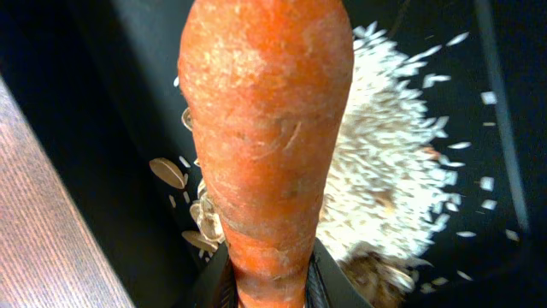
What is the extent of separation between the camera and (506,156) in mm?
133

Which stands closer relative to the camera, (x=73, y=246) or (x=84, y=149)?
(x=84, y=149)

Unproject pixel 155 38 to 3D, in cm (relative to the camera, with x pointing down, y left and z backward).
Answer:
(-5.2, 5.3, -12.3)

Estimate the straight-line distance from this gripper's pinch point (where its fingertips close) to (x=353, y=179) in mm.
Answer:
61

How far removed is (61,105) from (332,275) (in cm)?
11.5

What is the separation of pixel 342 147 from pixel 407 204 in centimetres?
4.5

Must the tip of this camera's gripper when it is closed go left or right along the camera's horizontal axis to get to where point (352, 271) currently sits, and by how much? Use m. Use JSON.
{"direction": "right", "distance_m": 0.043}

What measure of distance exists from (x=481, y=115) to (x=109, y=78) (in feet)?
0.571

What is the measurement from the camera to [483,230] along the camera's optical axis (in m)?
0.142

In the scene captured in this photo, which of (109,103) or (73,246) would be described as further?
(73,246)

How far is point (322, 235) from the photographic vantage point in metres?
0.143

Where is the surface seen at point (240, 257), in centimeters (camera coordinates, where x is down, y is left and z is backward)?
(2.7, 0.9, -7.3)

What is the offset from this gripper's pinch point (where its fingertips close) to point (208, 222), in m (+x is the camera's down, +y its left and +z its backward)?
(0.000, 0.032, -0.042)

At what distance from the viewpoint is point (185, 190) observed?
139 millimetres

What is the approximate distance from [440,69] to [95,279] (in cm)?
20.9

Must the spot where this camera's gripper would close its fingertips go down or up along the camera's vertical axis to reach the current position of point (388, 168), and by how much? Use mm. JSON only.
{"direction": "up", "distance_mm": 27}

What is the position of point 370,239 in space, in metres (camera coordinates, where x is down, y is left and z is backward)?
(0.044, -0.050, -0.144)

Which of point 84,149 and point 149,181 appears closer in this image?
point 84,149

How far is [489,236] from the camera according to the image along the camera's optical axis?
143 millimetres

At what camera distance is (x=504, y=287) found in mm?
145

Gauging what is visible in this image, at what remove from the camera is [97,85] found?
0.125 metres

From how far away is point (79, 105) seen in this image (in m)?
0.114

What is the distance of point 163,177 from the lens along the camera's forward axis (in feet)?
0.448

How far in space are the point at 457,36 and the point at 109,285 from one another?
8.55 inches

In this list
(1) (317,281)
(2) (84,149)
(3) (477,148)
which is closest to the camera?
(1) (317,281)

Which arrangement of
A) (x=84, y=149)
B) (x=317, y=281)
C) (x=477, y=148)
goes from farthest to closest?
(x=477, y=148), (x=84, y=149), (x=317, y=281)

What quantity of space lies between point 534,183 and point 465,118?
4.5 centimetres
